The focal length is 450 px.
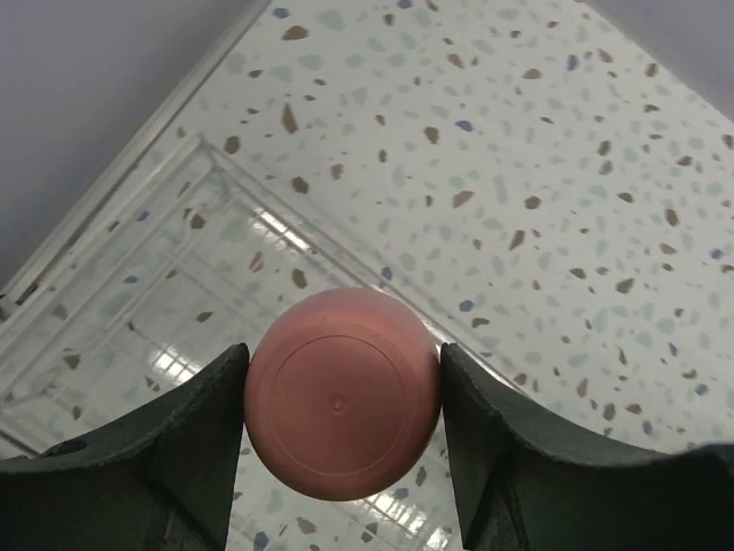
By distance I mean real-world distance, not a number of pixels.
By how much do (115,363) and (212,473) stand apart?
0.354 metres

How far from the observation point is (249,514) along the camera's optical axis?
0.408m

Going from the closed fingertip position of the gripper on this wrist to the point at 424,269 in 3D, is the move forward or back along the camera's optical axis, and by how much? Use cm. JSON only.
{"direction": "forward", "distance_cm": 30.6}

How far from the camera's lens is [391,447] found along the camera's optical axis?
0.408 ft

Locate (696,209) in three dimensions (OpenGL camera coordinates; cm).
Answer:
(37.5, 8.1, -51.5)

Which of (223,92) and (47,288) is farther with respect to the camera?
(223,92)

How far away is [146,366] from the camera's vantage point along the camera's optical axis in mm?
403

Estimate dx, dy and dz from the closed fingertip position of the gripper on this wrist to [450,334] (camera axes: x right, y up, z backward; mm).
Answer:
(85, -32, -305)

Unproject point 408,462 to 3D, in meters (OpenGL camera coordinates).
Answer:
(0.010, -0.052, -0.126)

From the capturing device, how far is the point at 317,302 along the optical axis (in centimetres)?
13.3

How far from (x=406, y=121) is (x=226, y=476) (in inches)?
16.36

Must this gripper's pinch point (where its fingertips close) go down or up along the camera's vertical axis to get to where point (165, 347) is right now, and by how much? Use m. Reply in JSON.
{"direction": "down", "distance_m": 0.038}

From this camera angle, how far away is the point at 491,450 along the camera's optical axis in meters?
0.089

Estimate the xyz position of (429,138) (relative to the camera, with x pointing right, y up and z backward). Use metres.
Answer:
(0.057, 0.147, -0.466)

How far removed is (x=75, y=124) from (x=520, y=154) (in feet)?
1.395

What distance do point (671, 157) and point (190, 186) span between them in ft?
1.739

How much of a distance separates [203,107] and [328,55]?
0.136 metres

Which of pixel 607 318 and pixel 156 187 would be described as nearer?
pixel 156 187

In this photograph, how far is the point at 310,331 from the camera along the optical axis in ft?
0.413

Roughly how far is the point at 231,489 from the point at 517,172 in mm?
443

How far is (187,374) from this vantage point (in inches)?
16.10

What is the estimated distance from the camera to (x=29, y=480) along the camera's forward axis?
50 millimetres

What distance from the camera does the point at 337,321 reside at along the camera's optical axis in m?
0.127

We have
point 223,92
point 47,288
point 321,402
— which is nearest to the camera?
point 321,402

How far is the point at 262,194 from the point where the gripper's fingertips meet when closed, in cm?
32.0

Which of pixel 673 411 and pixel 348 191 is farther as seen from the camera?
pixel 673 411

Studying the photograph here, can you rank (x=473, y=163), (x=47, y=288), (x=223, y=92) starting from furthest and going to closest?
(x=473, y=163) → (x=223, y=92) → (x=47, y=288)
